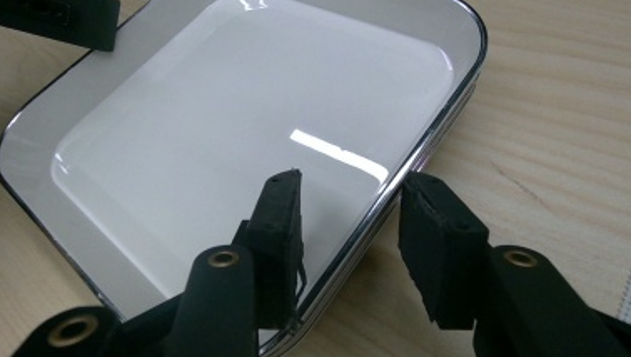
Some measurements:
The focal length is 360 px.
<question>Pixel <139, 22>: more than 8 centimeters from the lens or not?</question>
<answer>Yes.</answer>
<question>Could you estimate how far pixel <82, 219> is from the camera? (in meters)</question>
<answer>0.15</answer>
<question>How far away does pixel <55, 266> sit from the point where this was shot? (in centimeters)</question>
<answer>15</answer>
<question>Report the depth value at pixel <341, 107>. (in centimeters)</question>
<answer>15</answer>
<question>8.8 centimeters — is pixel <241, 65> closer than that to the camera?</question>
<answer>No.</answer>
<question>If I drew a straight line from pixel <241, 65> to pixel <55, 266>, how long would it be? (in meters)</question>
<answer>0.12</answer>
